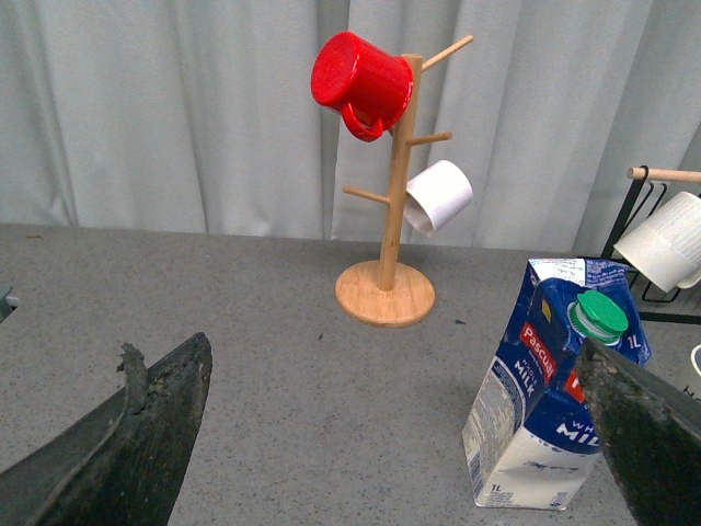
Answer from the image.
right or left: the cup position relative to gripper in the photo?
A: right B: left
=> A
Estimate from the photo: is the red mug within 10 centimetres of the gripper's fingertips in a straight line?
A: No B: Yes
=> A
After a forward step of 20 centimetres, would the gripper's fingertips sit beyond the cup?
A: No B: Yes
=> A
